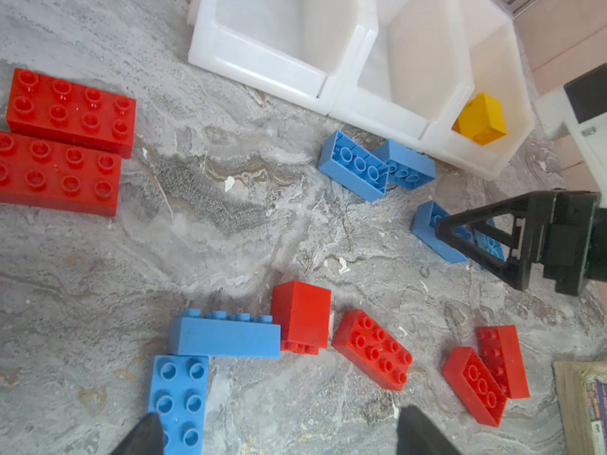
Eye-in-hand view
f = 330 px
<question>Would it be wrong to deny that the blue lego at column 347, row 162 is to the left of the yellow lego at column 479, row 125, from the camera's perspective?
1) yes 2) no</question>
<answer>1)</answer>
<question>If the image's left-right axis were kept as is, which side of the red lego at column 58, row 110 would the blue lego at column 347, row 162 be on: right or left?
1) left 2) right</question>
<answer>2)</answer>
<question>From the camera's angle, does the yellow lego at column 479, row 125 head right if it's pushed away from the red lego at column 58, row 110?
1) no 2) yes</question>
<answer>2)</answer>
